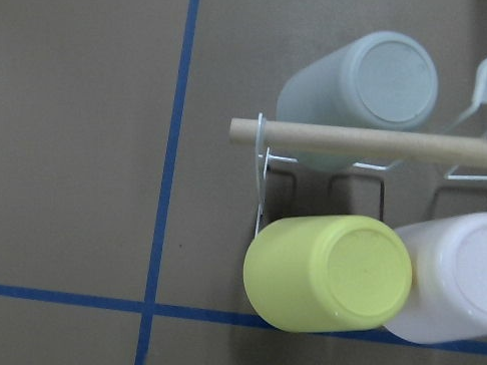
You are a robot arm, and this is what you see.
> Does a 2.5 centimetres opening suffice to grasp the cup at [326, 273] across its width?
no
